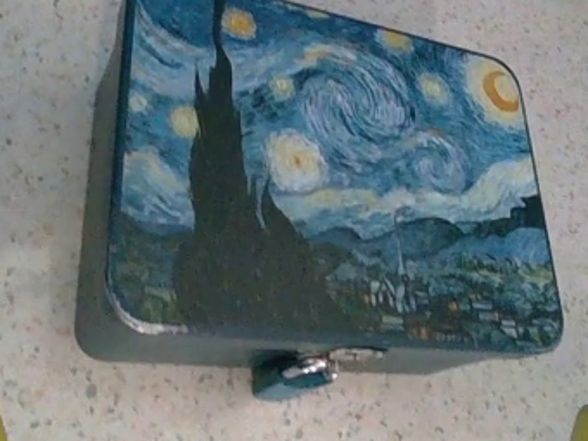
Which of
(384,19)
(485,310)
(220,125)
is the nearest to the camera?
(220,125)

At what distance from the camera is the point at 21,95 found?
0.274 metres

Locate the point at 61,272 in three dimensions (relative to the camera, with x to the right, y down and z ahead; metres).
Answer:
(-0.090, 0.020, 0.258)

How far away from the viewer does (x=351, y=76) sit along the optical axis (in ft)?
0.836

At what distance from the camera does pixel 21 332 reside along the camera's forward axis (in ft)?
0.803

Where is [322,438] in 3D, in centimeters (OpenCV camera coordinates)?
(1.2, 9.0, 28.3)

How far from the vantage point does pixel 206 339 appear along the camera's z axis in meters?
0.203

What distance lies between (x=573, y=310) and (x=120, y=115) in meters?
0.274

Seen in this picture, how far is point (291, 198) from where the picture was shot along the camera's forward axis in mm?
225

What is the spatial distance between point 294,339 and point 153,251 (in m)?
0.051

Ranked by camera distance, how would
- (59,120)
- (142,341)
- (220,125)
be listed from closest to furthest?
(142,341) < (220,125) < (59,120)

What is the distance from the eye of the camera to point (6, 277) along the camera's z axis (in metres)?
0.249

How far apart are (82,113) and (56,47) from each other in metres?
0.033

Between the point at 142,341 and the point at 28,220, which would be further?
the point at 28,220

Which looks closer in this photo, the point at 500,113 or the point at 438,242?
the point at 438,242

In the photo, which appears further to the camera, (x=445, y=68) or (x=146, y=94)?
(x=445, y=68)

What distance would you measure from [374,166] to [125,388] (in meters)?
0.125

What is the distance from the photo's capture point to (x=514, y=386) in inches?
13.20

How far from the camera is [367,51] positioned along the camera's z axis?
26.3cm

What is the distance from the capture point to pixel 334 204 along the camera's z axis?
9.12 inches

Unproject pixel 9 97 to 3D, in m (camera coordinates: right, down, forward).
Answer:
(-0.117, -0.051, 0.272)

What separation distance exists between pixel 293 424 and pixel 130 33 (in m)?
0.166

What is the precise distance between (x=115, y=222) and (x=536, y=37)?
347 mm
